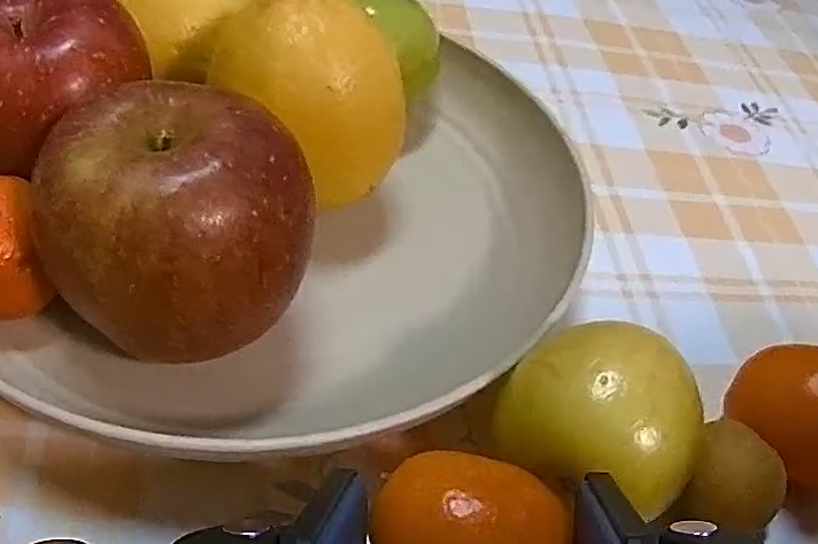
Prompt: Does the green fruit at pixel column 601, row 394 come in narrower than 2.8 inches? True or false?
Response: true

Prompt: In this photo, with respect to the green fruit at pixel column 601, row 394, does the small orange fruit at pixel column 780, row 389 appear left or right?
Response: right

